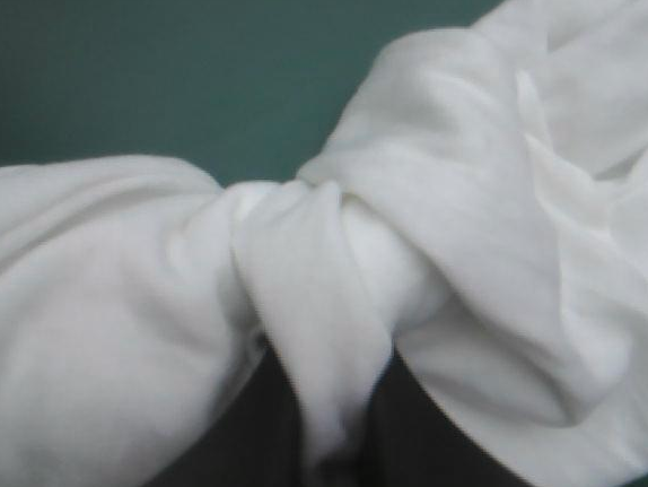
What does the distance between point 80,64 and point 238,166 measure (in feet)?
0.142

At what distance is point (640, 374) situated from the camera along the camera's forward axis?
0.136 meters

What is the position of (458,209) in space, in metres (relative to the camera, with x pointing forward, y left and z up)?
(0.115, -0.028, 0.007)

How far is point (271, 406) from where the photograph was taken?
0.281 ft

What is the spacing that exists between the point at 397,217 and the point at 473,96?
0.033m

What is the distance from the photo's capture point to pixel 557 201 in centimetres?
13.5

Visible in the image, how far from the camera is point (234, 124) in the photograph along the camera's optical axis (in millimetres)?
133

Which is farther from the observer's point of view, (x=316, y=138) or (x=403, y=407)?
(x=316, y=138)

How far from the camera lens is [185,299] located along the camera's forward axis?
0.348 feet

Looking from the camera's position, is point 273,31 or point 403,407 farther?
point 273,31

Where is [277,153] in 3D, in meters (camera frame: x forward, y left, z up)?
(0.133, 0.011, 0.022)

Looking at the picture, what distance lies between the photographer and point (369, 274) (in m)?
0.110

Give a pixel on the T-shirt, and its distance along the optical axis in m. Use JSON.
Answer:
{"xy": [313, 305], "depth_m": 0.102}

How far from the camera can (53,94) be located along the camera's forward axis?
0.130 meters

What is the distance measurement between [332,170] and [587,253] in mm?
66

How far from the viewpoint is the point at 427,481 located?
0.067 meters

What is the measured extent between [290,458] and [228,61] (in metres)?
0.094
